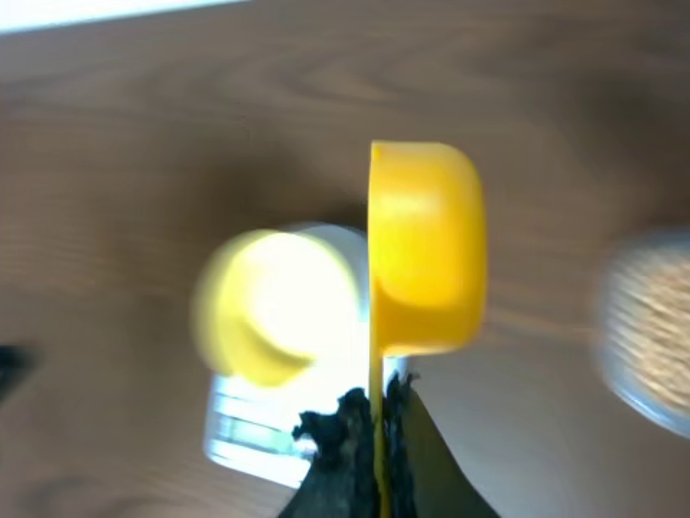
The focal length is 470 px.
<question>How far away does pixel x=390, y=184 sit from the point where this was shot?</question>
<answer>104 mm</answer>
<question>With pixel x=316, y=289 as zero, what's the depth of pixel x=49, y=455?</question>
<answer>123 mm</answer>
<question>Depth estimate for pixel x=196, y=438, please.</question>
<answer>445 mm</answer>
<question>What's the depth of pixel x=397, y=327 in this frame?</question>
<answer>99 mm</answer>
<question>What distance separates pixel x=194, y=46 from the camera?</question>
<answer>535 mm</answer>
